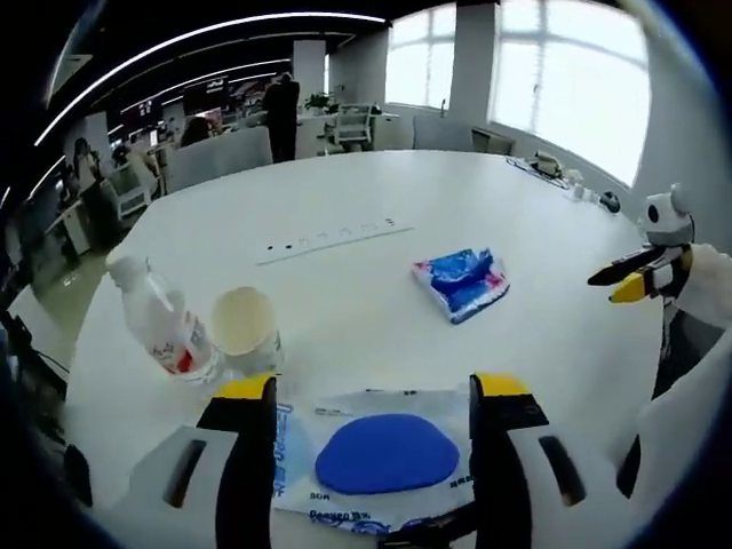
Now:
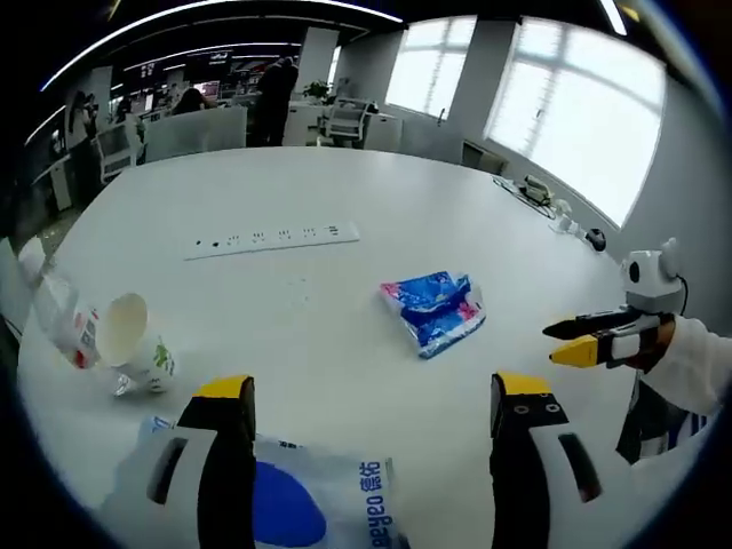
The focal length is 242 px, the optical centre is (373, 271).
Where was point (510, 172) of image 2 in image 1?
[519, 150]
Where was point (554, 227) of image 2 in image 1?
[569, 196]
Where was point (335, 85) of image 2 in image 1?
[334, 93]
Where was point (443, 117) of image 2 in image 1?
[445, 107]
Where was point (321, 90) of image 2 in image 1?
[322, 101]
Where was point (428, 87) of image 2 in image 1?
[424, 81]
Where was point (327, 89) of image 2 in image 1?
[328, 99]
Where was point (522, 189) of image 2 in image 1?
[533, 165]
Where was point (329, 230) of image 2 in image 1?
[386, 222]
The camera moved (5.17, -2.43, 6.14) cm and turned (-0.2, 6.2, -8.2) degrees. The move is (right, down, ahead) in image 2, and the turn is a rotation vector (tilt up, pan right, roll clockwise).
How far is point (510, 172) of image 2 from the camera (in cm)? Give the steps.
In image 1: (519, 150)
Lens distortion: too large to triangulate
Depth ≈ 201.9 cm
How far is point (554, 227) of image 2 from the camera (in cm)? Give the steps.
In image 1: (569, 196)
Lens distortion: too large to triangulate
Depth ≈ 85.1 cm
